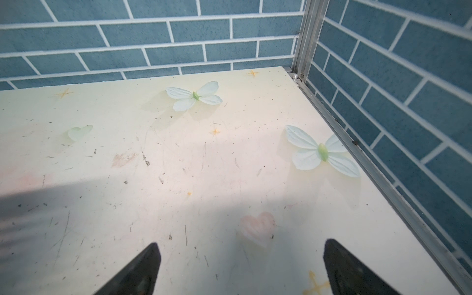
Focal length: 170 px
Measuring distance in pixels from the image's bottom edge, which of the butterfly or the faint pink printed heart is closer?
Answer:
The faint pink printed heart.
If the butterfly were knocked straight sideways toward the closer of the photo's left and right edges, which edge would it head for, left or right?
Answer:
Right.
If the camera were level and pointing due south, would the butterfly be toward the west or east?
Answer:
West.
